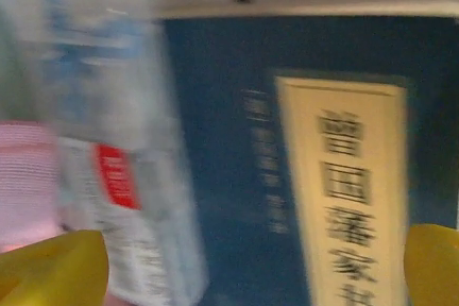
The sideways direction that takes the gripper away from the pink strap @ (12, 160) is right.
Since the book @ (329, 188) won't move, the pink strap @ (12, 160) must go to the right in the image to meet it.
